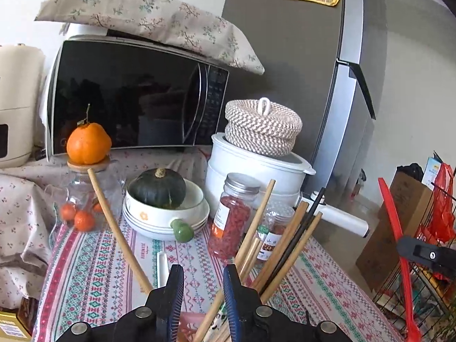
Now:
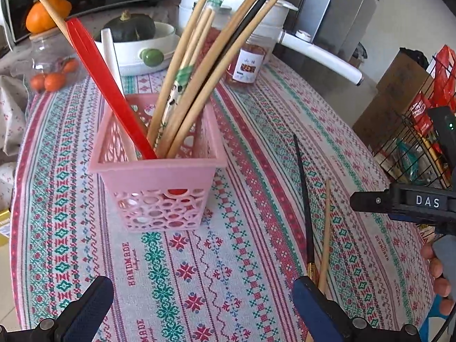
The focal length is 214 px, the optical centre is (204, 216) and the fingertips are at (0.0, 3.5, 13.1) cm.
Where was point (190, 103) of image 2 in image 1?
[230, 332]
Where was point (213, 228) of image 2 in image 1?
out of view
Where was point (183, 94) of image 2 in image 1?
[225, 322]
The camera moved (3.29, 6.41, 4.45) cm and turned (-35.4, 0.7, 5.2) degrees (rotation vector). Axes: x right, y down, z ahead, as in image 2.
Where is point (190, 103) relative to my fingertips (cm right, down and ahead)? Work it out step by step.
Same point in image 1: (230, 332)
Lens distortion: too large to triangulate
Estimated depth ≈ 13.6 cm
Right of the camera ≈ -1.0 cm
Down from the camera ≈ -8.0 cm
From the fingertips = (right, down, depth) − fingertips = (-1.0, -8.0, 13.6) − (0.0, 3.5, 13.1) = (-1.0, -11.5, 0.5) cm
Is that point where the fingertips would close? no
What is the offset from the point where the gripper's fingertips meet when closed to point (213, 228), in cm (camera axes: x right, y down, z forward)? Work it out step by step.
Same point in image 1: out of view, so can't triangulate
Estimated depth ≈ 20.7 cm
Right of the camera = (x − centre x) × depth / focal length = (213 − 204) × 20.7 / 214 = 0.9 cm
Down from the camera = (y − centre y) × depth / focal length = (228 − 216) × 20.7 / 214 = 1.2 cm
From the fingertips = (right, down, depth) − fingertips = (0.9, 1.2, 20.7) − (0.0, 3.5, 13.1) = (0.9, -2.3, 7.6) cm
Is that point where the fingertips would close? no
